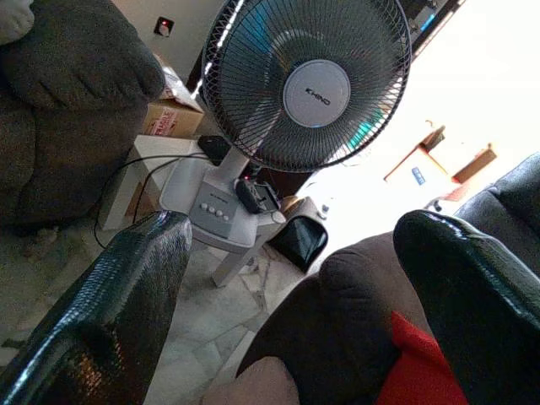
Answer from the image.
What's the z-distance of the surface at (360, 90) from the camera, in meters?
0.608 m

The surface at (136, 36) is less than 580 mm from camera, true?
No

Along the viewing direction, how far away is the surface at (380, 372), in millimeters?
563 mm

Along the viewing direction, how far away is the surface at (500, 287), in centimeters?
6.3 cm

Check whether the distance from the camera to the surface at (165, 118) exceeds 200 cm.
No

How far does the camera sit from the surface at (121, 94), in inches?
26.9 in

